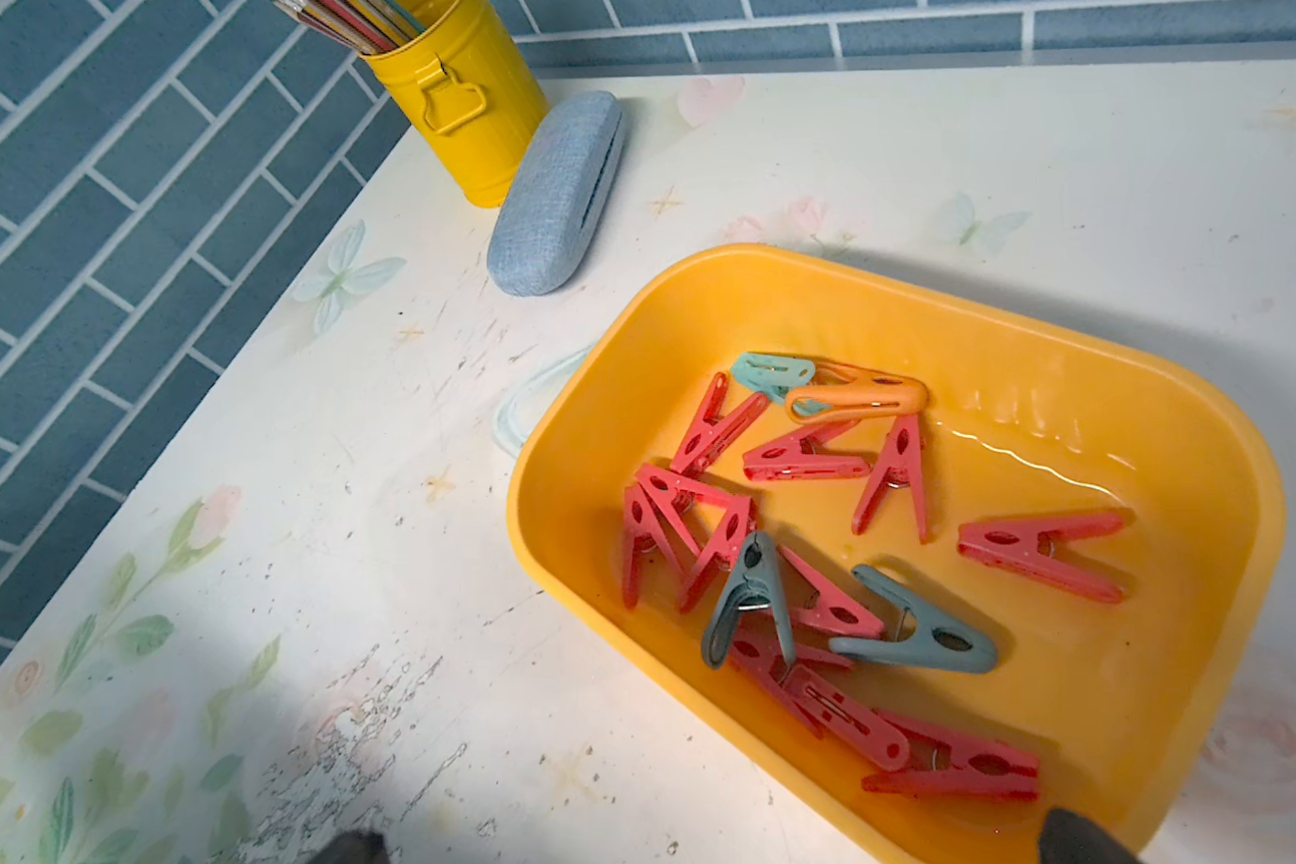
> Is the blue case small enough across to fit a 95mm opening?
Yes
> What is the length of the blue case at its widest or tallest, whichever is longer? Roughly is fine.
Roughly 153mm
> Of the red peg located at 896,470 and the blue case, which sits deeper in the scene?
The blue case
